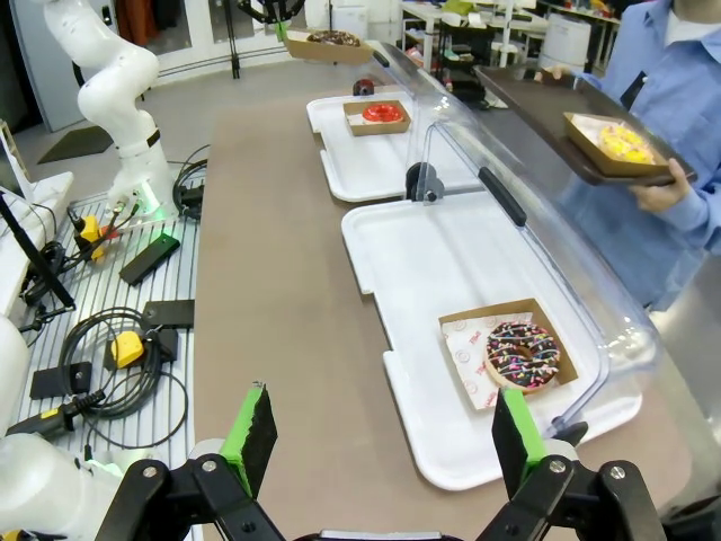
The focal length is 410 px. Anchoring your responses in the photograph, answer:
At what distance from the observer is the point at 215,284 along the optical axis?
59.1 cm

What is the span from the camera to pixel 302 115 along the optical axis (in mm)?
983

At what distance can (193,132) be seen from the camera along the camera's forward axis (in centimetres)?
262.5

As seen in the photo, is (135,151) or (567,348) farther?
(135,151)

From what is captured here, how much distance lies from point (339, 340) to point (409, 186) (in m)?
0.30

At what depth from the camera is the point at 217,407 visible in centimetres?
45.6

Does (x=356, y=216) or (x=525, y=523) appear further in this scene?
(x=356, y=216)

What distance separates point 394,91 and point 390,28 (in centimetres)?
335.7

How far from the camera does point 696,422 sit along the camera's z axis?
1.18 m

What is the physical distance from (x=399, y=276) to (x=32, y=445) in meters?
0.52

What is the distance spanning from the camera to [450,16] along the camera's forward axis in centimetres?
255.1

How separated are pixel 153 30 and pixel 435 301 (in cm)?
387.8

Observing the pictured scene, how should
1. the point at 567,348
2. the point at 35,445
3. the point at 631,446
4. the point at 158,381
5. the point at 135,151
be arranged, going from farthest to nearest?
the point at 135,151, the point at 158,381, the point at 567,348, the point at 631,446, the point at 35,445

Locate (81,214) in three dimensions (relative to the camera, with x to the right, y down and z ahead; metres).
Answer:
(-0.788, -0.182, 0.956)

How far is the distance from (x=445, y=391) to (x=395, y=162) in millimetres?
494

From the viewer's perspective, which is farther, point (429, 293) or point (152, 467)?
point (429, 293)

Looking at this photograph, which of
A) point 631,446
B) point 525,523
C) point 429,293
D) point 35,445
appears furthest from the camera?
point 429,293

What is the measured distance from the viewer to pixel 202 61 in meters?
3.48

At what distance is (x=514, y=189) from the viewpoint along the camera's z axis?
0.42m

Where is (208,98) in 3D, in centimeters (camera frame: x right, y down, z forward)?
(-129.4, -153.6, 308.2)

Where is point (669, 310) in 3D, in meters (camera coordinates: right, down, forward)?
(1.509, 0.152, 1.597)

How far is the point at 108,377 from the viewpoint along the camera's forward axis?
2.067 feet

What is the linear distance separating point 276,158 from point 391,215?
12.74 inches
